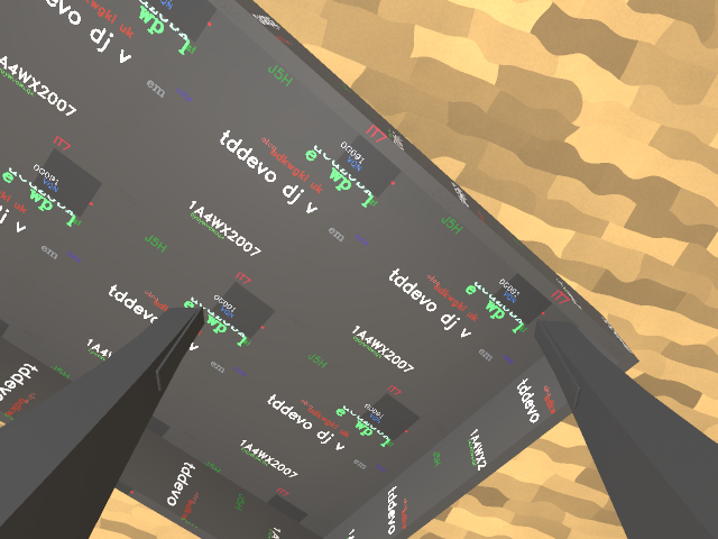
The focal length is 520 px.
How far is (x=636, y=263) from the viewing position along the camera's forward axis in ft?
0.647

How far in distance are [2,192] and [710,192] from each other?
25.6cm

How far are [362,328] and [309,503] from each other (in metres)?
0.100

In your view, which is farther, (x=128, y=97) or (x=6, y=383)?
(x=6, y=383)

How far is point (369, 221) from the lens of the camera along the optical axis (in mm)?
191

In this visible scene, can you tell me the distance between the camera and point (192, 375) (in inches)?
8.74

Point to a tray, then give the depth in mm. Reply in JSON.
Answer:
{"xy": [287, 262], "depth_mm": 199}

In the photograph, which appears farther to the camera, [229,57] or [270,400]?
[270,400]

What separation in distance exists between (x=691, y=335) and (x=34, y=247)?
0.260 metres

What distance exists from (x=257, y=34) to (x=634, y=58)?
120mm

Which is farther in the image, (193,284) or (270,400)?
(270,400)

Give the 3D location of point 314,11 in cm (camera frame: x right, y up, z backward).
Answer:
(-1.4, 8.2, -16.7)

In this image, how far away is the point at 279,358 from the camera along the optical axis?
0.217m

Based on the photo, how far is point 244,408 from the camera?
228 mm

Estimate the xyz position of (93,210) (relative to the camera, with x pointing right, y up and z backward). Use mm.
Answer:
(-98, 22, -194)

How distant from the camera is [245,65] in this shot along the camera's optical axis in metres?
0.172

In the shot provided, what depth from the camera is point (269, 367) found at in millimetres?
219

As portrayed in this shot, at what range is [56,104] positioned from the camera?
17.9cm
